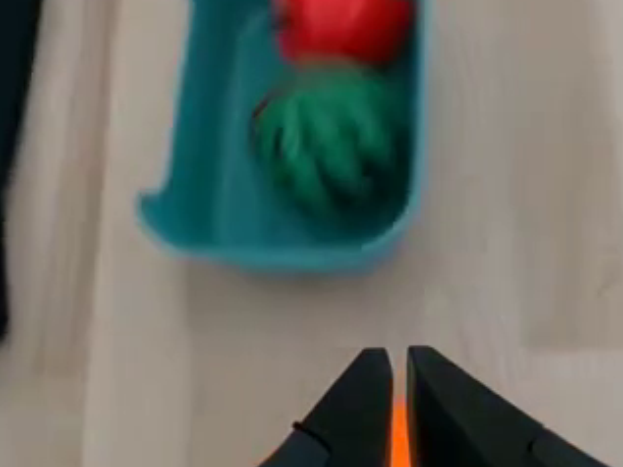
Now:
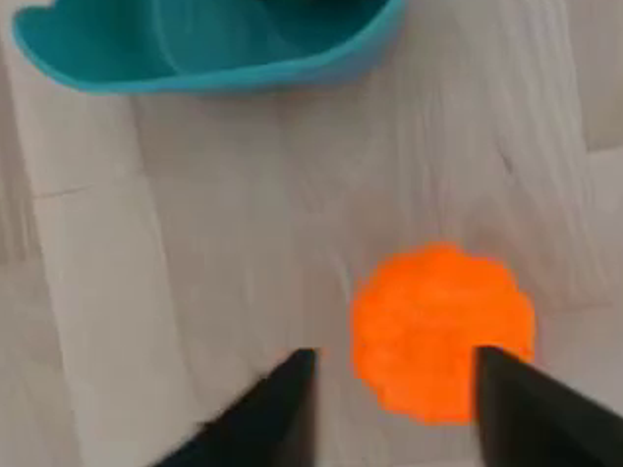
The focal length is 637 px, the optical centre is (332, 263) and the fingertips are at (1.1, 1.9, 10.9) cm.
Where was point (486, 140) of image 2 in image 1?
[453, 331]
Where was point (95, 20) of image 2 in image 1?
[183, 204]
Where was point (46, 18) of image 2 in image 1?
[155, 199]
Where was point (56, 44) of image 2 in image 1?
[158, 217]
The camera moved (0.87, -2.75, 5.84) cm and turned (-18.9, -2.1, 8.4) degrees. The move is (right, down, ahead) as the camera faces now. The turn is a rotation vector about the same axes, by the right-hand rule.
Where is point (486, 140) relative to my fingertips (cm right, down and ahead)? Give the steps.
Match in image 1: (453, 331)
Lens distortion: small
With the camera's turn undone = (453, 331) rotated by (18.9, 2.1, -8.4) degrees = (474, 98)
Shift in y = 98 - 140 = -42 px
Pixels from centre = 98 - 263 = -165 px
Depth = (focal length · move down - pixels from centre · move ahead) / shift = (637 · (-2.75) - (-165) · 5.84) / (-42) = (-1751.75 - (-963.6)) / (-42) = -788.15 / (-42) = 18.8 cm
Right of the camera = (x - centre x) · depth / focal length = (486 - 332) · 18.8 / 637 = 4.5 cm
Down from the camera = (y - centre y) · depth / focal length = (140 - 263) · 18.8 / 637 = -3.6 cm
Offset = (right, down, depth) - fingertips = (4.5, -3.6, 18.8) - (1.1, 1.9, 10.9) = (3.4, -5.5, 7.9) cm
Would the fingertips close on that exact spot? no
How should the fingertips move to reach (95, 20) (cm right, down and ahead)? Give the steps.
Match in image 1: (183, 204)
Lens distortion: small
With the camera's turn undone = (183, 204) rotated by (18.9, 2.1, -8.4) degrees = (172, 3)
Shift in x = 172 - 95 = 77 px
Pixels from centre = 172 - 332 = -160 px
Depth = (focal length · move right - pixels from centre · move ahead) / shift = (637 · 0.87 - (-160) · 5.84) / 77 = (554.19 - (-934.4)) / 77 = 1488.59 / 77 = 19.3 cm
Right of the camera = (x - centre x) · depth / focal length = (95 - 332) · 19.3 / 637 = -7.2 cm
Down from the camera = (y - centre y) · depth / focal length = (20 - 263) · 19.3 / 637 = -7.4 cm
Offset = (right, down, depth) - fingertips = (-7.2, -7.4, 19.3) - (1.1, 1.9, 10.9) = (-8.3, -9.3, 8.4) cm
Would the fingertips close on that exact spot? no
